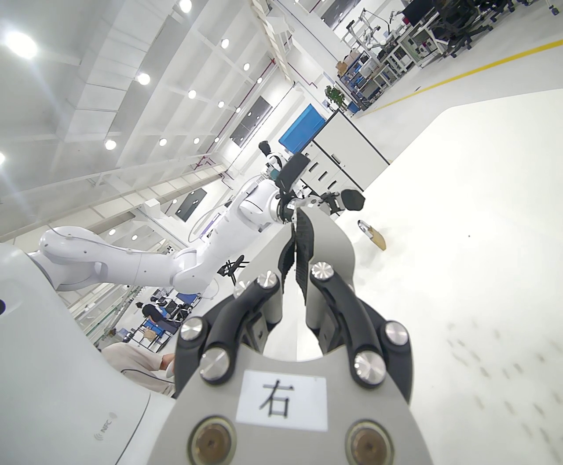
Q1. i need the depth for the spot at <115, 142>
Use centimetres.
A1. 352.5 cm

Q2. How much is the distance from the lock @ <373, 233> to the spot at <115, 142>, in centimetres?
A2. 471.0 cm

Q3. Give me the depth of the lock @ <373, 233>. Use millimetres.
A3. 379 mm

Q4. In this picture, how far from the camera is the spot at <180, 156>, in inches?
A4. 215.1 in

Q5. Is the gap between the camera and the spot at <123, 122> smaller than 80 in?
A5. no

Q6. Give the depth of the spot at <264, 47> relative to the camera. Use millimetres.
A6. 5112 mm

